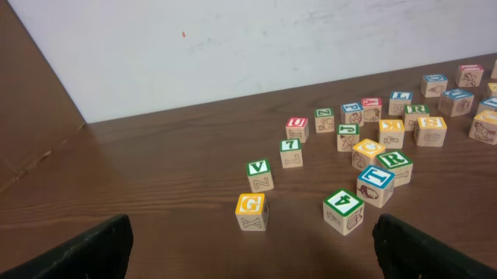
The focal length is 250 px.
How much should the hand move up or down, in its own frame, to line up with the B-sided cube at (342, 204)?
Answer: 100 millimetres down
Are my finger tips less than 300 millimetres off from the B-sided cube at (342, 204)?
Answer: Yes
